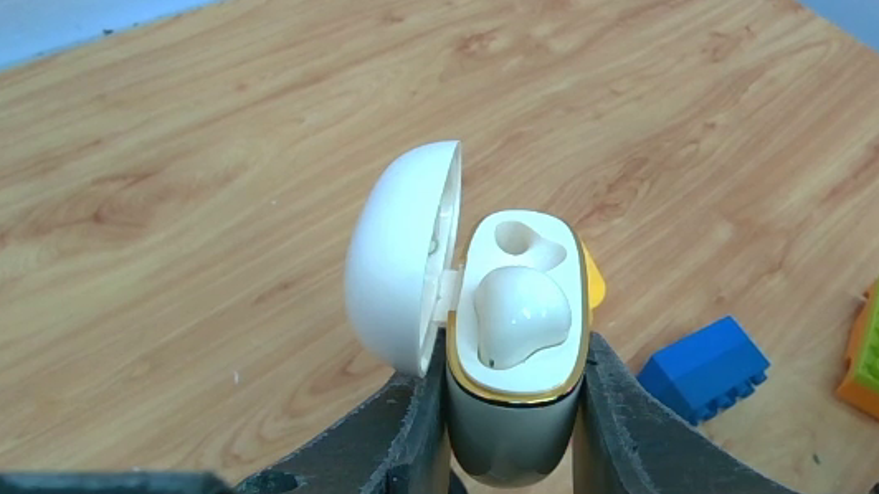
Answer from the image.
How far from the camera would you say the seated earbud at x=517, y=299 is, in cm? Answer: 10.9 cm
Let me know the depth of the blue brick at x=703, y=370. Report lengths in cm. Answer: 40.5 cm
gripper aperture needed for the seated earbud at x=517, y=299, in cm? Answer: 1.4 cm
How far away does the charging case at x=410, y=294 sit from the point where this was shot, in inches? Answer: 4.0 in
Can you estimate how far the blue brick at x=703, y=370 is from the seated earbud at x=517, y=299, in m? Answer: 0.319 m
